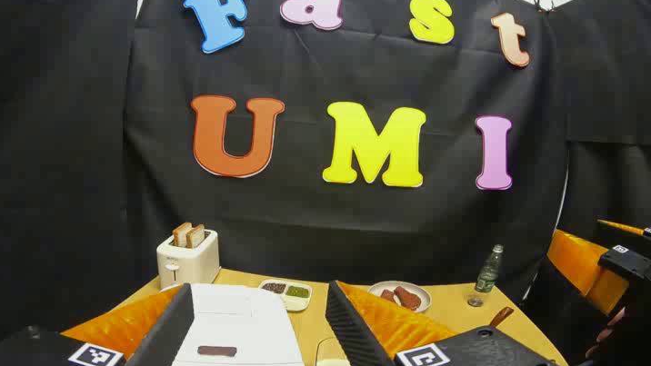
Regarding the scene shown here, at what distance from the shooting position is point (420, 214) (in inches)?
37.09

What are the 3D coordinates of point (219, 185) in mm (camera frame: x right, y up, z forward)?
(-341, -13, 895)

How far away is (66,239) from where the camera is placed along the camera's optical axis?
0.606m

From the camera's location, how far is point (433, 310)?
0.706 meters

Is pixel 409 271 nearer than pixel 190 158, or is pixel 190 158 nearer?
pixel 190 158

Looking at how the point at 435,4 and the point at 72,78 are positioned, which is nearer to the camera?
the point at 72,78

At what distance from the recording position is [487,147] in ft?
2.957

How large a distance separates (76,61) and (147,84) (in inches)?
11.10

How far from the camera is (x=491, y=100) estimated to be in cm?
89.1

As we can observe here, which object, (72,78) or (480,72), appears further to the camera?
(480,72)

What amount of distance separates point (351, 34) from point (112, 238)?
1.153 metres

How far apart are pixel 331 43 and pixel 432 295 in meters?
0.969

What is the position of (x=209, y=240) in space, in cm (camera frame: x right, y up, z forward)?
(-30.9, -18.3, 73.3)

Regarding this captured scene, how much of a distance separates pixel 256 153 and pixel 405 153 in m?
0.488

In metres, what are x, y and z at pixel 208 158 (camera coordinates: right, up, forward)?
(-0.377, 0.088, 0.884)

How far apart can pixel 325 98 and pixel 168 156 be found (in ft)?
1.862

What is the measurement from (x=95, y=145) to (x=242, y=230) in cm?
58.0

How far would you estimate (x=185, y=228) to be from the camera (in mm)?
710

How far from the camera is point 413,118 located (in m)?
0.921

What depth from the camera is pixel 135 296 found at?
0.577m

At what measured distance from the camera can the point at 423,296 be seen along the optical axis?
76.9cm
